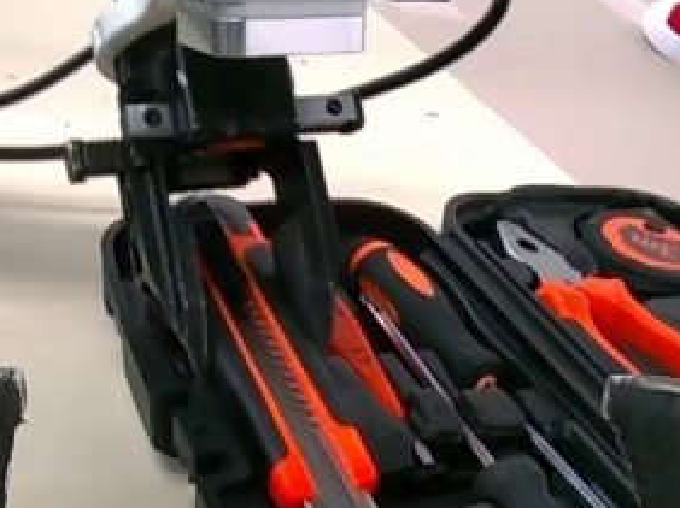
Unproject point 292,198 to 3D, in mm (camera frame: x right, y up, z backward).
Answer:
(-15, 17, -306)

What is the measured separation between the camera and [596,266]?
414mm

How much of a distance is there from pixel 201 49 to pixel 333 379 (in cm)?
10.1

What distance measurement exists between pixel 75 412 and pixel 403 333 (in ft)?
0.38

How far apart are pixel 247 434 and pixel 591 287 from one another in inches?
6.93

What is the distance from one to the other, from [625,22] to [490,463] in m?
0.71

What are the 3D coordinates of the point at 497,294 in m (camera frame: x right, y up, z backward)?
(0.058, -0.016, -0.360)

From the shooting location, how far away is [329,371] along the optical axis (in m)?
0.28

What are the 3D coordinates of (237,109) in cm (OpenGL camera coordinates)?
(-3.0, 4.2, -28.3)

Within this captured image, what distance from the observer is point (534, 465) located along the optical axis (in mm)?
283

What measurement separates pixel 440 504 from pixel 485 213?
18.2 centimetres

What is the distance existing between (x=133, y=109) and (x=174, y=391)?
8.4cm

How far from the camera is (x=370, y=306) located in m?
0.35

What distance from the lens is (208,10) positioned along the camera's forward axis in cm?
24.1

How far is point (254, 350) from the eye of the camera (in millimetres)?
280

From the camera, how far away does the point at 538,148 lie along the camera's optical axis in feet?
1.93

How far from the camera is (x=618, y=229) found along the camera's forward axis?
1.442ft

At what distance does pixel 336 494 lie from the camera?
0.24 m
